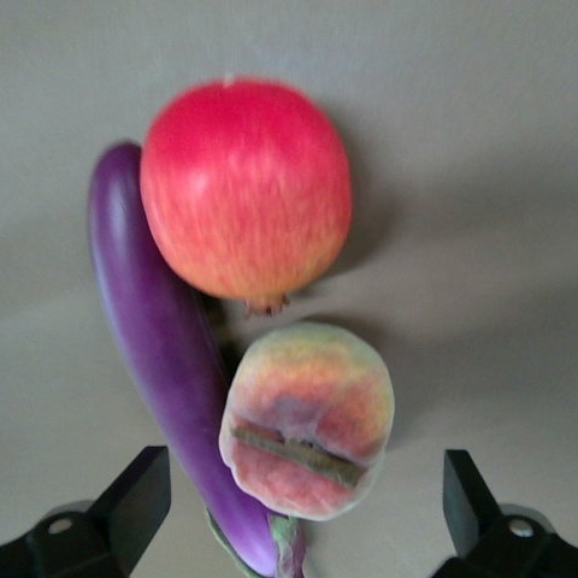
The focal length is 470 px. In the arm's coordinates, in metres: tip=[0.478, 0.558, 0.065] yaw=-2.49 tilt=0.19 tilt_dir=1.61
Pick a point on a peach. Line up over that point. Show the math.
Peach: at (307, 418)
Spot straight below the gripper: (314, 444)
Offset right in the picture ≈ -0.003 m
Offset up in the picture ≈ 0.011 m
Picture right, in the arm's axes = (cos(yaw), sin(yaw)) = (cos(-2.49), sin(-2.49)) = (-0.795, -0.606)
Picture up, in the arm's axes = (-sin(yaw), cos(yaw)) = (0.606, -0.795)
Move = offset right × picture right + offset up × picture up = -0.003 × (-0.795, -0.606) + 0.011 × (0.606, -0.795) = (0.009, -0.007) m
New position = tip + move = (0.478, 0.558) + (0.009, -0.007) = (0.487, 0.551) m
Distance to move = √(0.009² + (-0.007)²) = 0.011 m
Lined up already (within 0.02 m)? 0.011 < 0.02, so yes
